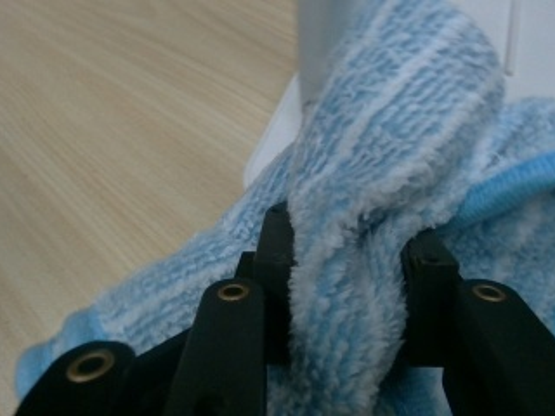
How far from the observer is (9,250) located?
14.5cm

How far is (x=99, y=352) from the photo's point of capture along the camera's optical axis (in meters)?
0.06

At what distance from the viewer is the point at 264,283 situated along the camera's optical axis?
73 millimetres

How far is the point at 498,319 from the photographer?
0.06 meters

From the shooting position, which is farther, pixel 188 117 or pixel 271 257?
pixel 188 117

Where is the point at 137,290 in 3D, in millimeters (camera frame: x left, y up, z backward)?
(37, -22, -103)

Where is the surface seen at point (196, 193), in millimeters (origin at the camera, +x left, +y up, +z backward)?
(31, 6, -149)

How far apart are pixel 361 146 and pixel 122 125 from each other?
131 millimetres

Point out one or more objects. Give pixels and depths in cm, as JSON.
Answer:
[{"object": "striped blue cloth", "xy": [380, 234], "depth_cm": 7.7}]

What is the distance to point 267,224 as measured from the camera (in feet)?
0.28

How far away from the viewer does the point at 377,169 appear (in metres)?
0.08

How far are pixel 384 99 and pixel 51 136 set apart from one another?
0.16m

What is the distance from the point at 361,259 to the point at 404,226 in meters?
0.01

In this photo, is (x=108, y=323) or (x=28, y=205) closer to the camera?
(x=108, y=323)

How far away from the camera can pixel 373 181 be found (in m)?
0.07

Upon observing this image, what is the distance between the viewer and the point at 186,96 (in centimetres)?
18.0

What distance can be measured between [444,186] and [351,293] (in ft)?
0.11
